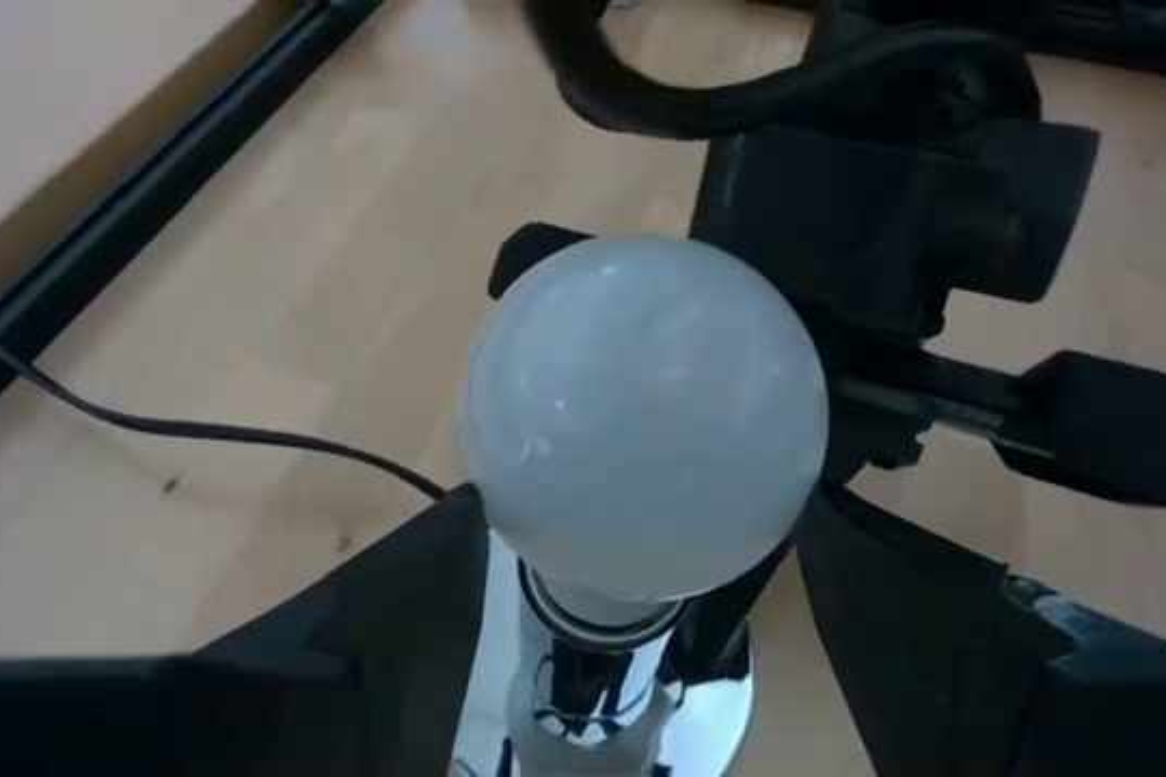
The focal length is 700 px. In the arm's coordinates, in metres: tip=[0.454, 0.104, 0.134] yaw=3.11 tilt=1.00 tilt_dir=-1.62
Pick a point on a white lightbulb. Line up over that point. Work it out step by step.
White lightbulb: at (648, 411)
Where the gripper would land: (642, 517)
Offset right in the picture ~ -0.001 m
Offset up in the picture ~ 0.005 m
Picture right, in the arm's axes = (cos(yaw), sin(yaw)) = (cos(3.11), sin(3.11)) = (-1.000, 0.032)
Picture up, in the arm's axes = (-sin(yaw), cos(yaw)) = (-0.032, -1.000)
Move = offset right * picture right + offset up * picture up = -0.001 * (-1.000, 0.032) + 0.005 * (-0.032, -1.000) = (0.001, -0.005) m
Goal = tip + move = (0.454, 0.104) + (0.001, -0.005) = (0.455, 0.099) m
Length of the move = sqrt(0.001**2 + (-0.005)**2) = 0.005 m
Already lined up (within 0.02 m)? 0.005 < 0.02, so yes
